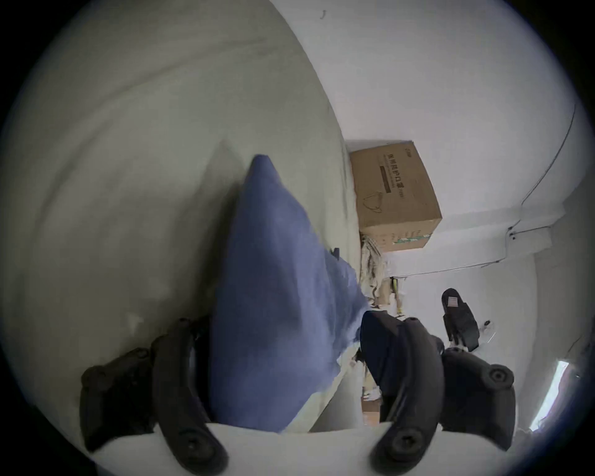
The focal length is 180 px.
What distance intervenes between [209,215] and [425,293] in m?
3.747

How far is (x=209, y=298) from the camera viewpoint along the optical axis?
0.276 ft

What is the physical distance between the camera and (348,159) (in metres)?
0.974

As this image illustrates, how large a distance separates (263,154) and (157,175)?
0.333ft

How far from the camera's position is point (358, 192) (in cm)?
100.7

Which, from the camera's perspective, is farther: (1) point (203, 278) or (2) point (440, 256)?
(2) point (440, 256)

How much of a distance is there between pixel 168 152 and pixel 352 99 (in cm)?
105.1

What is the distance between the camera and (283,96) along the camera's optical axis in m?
0.203

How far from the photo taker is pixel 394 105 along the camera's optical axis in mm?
718

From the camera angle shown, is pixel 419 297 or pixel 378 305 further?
pixel 419 297

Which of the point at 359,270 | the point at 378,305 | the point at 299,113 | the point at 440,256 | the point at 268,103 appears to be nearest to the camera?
the point at 268,103

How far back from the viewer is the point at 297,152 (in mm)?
224

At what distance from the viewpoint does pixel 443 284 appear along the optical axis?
2.594m

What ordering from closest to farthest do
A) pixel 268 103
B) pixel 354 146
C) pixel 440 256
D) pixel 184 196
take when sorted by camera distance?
1. pixel 184 196
2. pixel 268 103
3. pixel 354 146
4. pixel 440 256

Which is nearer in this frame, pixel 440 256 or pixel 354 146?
pixel 354 146

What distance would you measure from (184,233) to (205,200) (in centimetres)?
2.4

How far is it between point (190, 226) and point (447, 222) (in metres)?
2.729

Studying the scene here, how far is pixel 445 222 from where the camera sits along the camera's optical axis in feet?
5.982

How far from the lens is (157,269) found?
60 millimetres

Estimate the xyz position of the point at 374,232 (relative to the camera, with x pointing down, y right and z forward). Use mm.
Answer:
(-36, 448, 969)

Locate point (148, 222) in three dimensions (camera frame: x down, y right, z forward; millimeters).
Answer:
(-7, -64, 58)

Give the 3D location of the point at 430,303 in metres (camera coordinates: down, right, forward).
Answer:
(1.222, 2.499, 2.550)

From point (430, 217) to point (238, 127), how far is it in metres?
1.000
